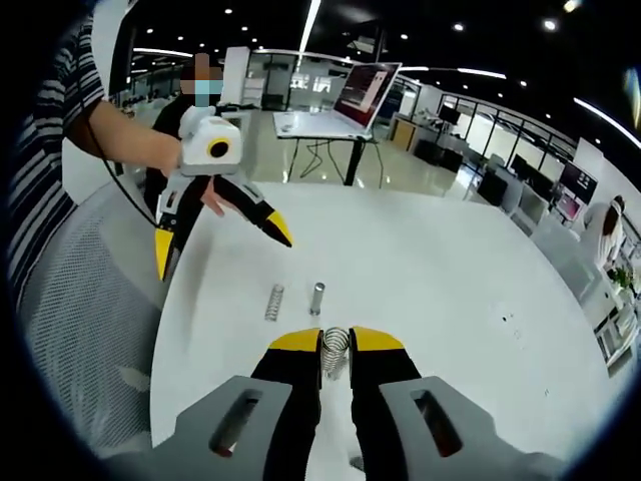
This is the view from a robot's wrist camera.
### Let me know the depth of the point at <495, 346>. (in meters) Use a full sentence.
Looking through the camera, the point at <495, 346> is about 0.247 m away.

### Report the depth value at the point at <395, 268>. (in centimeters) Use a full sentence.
From the lens, the point at <395, 268> is about 36.9 cm away.

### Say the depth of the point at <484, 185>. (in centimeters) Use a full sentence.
Seen from the camera, the point at <484, 185> lies at a depth of 337.9 cm.

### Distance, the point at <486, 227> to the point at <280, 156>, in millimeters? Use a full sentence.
Between the point at <486, 227> and the point at <280, 156>, the distance is 2624 mm.

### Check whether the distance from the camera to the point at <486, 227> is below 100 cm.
yes

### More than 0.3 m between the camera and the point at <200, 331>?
no

